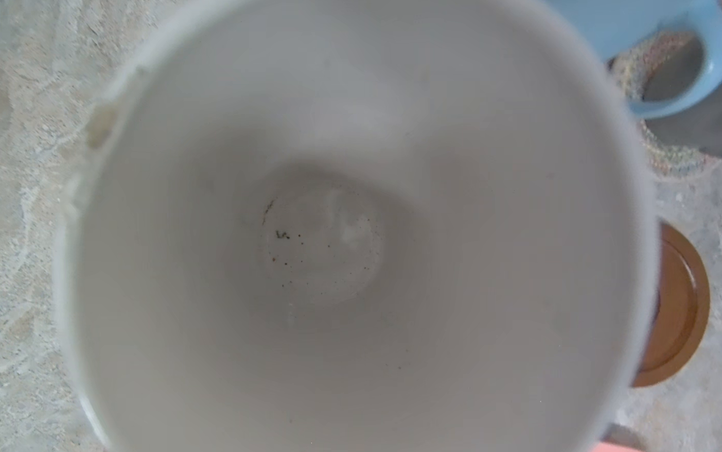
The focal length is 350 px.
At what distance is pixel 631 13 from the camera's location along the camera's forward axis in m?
0.182

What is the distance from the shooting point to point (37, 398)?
18.1cm

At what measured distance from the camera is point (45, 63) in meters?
0.206

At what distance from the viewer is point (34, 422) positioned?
7.06 inches

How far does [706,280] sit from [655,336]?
52 millimetres

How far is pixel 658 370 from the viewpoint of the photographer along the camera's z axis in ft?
0.867

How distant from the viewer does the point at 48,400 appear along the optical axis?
0.183m

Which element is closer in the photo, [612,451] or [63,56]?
[63,56]

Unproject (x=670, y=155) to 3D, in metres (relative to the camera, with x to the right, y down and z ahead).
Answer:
(0.215, -0.043, 0.288)

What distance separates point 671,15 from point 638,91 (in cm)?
12.3

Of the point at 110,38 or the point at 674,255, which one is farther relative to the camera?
the point at 674,255

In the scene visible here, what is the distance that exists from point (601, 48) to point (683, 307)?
0.617 feet

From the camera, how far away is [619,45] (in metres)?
0.200

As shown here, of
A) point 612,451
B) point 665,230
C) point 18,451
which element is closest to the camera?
point 18,451

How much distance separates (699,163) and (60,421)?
0.467m

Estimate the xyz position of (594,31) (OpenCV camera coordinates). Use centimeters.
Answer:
(10.8, -8.4, 19.6)

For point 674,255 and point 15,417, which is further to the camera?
point 674,255

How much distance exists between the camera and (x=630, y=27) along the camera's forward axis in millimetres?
187

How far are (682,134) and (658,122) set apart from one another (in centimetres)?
1.7

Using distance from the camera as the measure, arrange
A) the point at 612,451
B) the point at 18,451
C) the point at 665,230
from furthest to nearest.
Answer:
the point at 665,230
the point at 612,451
the point at 18,451

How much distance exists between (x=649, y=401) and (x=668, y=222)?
12.2cm

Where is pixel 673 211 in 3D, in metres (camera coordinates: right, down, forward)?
(0.225, -0.006, 0.291)

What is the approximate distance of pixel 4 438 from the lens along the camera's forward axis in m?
0.174
